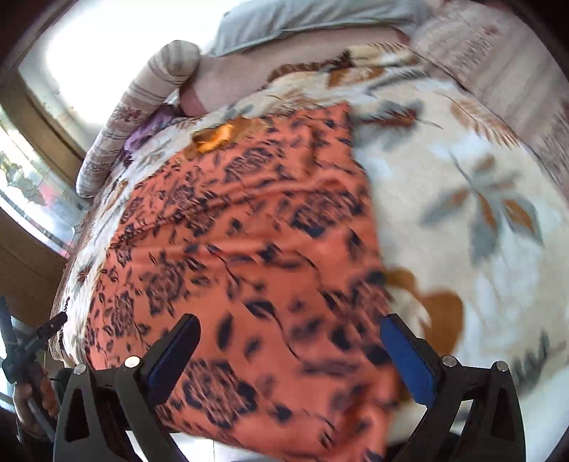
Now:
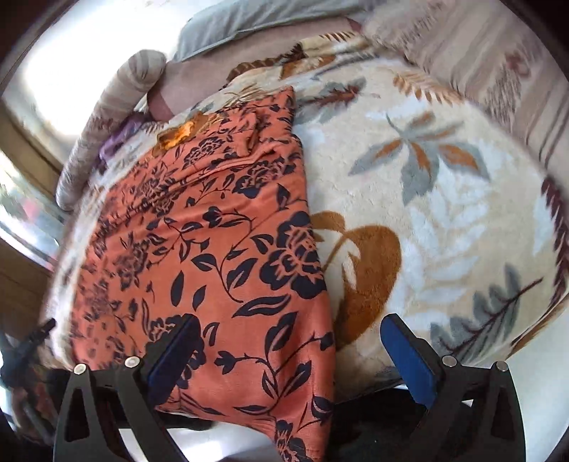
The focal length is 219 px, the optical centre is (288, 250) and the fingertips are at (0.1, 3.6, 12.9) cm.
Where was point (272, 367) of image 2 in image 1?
[334, 427]
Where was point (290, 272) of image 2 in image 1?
[364, 339]
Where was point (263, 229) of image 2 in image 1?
[333, 282]
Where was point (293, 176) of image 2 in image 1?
[365, 221]
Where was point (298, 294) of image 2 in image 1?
[370, 363]
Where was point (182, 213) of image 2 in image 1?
[228, 242]
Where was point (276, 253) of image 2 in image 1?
[348, 313]
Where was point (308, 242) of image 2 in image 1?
[382, 305]
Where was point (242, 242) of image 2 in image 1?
[307, 293]
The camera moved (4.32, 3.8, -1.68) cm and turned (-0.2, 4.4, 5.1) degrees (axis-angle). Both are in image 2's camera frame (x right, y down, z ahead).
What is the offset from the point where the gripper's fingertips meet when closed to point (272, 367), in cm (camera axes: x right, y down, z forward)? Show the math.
Same point in image 1: (334, 427)
Lens distortion: too large to triangulate
Estimated depth: about 13.1 cm
Right of the camera: about -1.1 cm
Down from the camera: about 7.8 cm
From the fingertips = (right, down, depth) - fingertips = (-1.1, 7.8, 13.1) - (0.1, 3.6, 12.9) = (-1.2, 4.2, 0.2) cm
If I closed now, would that point be between the fingertips? no
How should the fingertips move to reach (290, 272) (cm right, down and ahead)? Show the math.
Same point in image 1: (364, 339)
Lens distortion: too large to triangulate
Estimated depth: about 15.1 cm
Right of the camera = (x - centre x) * depth / focal length = (290 - 288) * 15.1 / 219 = 0.1 cm
Down from the camera = (y - centre y) * depth / focal length = (272 - 250) * 15.1 / 219 = 1.5 cm
From the fingertips = (right, down, depth) - fingertips = (0.1, 1.5, 15.1) - (0.1, 3.6, 12.9) = (0.0, -2.1, 2.2) cm
If I closed now, would that point be between the fingertips? no
